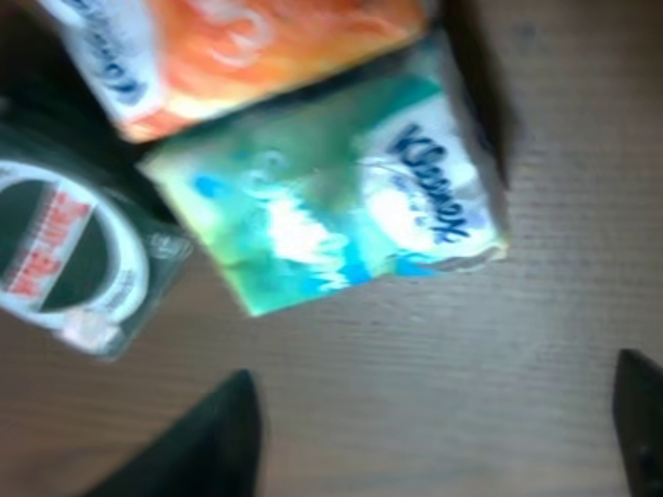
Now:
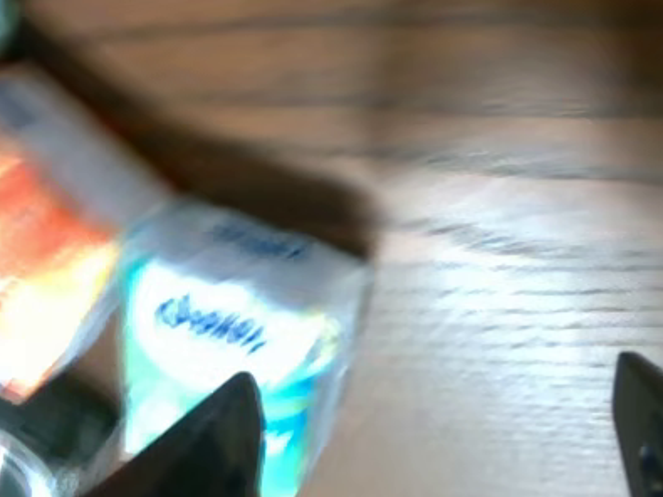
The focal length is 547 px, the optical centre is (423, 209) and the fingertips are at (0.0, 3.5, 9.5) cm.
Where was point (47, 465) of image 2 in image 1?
[138, 228]
